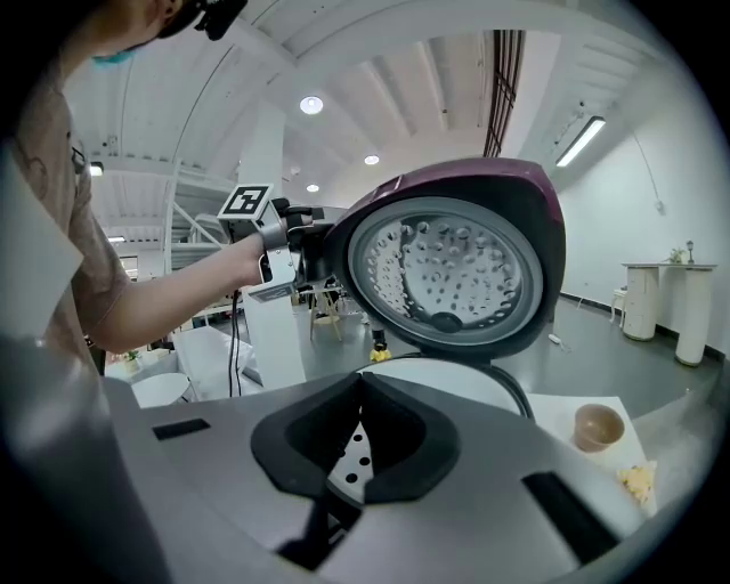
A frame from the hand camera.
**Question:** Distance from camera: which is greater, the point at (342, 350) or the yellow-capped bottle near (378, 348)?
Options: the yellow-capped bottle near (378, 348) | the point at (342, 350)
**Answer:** the point at (342, 350)

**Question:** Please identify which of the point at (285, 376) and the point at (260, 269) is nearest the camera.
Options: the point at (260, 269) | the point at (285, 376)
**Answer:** the point at (260, 269)

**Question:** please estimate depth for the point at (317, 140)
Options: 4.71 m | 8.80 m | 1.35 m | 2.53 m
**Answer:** 4.71 m

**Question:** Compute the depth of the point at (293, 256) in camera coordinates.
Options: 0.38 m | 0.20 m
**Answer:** 0.20 m

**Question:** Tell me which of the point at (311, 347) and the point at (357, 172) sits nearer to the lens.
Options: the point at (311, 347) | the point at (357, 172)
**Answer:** the point at (311, 347)

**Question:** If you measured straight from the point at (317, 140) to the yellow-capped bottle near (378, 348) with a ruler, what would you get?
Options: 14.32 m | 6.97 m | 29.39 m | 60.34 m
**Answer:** 6.97 m

